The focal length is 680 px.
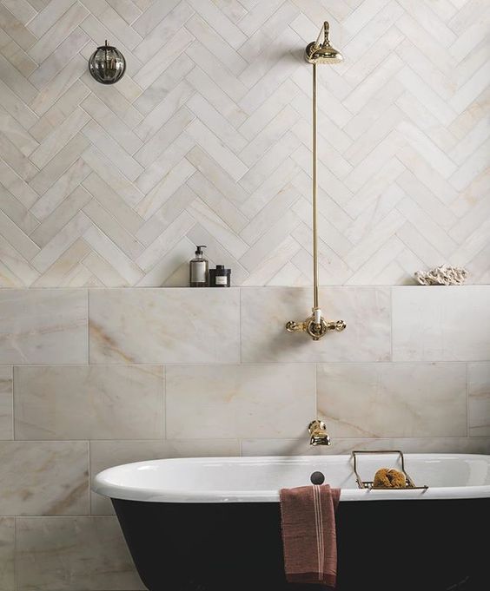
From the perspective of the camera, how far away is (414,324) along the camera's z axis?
2.92m

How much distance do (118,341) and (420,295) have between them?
4.26ft

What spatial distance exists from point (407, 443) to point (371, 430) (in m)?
0.17

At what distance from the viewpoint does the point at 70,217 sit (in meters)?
2.94

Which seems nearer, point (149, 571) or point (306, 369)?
point (149, 571)

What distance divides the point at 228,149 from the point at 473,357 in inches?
54.6

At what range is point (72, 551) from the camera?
2.86 m

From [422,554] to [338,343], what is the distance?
37.4 inches

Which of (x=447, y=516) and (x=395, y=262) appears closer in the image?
(x=447, y=516)

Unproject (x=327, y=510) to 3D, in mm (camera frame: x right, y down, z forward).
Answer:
(266, 697, 2205)

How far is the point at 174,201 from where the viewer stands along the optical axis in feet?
9.69

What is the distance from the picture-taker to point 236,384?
2.89m

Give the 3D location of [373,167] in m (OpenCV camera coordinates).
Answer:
(0.56, -0.56, 2.97)

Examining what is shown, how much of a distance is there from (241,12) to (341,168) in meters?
0.80

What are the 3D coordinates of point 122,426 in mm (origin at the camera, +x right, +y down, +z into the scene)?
(-519, 554, 2879)

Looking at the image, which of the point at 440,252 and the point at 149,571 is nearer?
the point at 149,571

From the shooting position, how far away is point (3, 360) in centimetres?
288

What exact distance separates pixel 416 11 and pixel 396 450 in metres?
1.90

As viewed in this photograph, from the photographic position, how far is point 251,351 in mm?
2898

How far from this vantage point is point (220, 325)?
2889 millimetres

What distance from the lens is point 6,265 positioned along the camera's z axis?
294 cm
